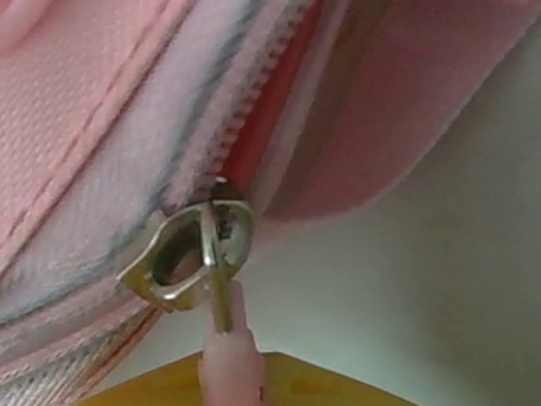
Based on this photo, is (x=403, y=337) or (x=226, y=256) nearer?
(x=226, y=256)

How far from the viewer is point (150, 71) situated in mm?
64

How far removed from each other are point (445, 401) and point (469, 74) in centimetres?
5.1

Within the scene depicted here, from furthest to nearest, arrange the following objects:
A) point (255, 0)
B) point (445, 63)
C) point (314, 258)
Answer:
point (314, 258)
point (445, 63)
point (255, 0)

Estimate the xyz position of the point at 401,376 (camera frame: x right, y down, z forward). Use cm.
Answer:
(2.1, 2.8, 11.2)

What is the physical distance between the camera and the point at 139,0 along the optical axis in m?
0.063

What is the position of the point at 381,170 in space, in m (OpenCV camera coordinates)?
(0.017, -0.005, 0.102)

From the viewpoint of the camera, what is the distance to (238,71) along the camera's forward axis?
65 millimetres

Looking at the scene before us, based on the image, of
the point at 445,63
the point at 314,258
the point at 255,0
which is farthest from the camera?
the point at 314,258

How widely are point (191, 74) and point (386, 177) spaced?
1.86 inches

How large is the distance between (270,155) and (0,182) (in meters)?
0.030

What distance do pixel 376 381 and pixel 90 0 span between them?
8.0 cm

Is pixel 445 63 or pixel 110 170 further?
pixel 445 63

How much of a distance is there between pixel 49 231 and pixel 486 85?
6.8 centimetres

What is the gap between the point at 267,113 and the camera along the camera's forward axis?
7.5 centimetres

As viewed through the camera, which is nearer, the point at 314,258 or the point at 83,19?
the point at 83,19

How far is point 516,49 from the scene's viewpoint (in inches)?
3.91

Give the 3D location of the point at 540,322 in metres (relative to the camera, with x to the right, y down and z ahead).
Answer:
(0.039, 0.017, 0.100)

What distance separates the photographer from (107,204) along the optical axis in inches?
2.73

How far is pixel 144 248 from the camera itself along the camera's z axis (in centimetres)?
7.2

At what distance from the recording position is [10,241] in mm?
70

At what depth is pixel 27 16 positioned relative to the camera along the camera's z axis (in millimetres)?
62
